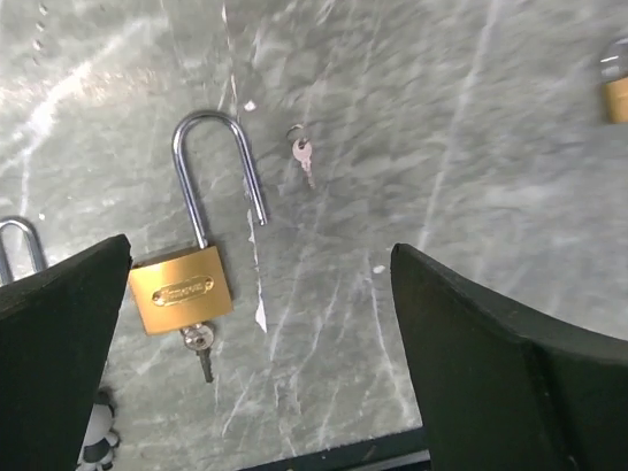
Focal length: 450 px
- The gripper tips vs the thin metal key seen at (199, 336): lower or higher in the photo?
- Higher.
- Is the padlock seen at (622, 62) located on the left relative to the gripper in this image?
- No.
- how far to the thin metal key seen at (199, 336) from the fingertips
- About 171 millimetres.
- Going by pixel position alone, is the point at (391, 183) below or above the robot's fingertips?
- Above.
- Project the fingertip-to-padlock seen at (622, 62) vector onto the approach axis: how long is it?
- About 204 millimetres.
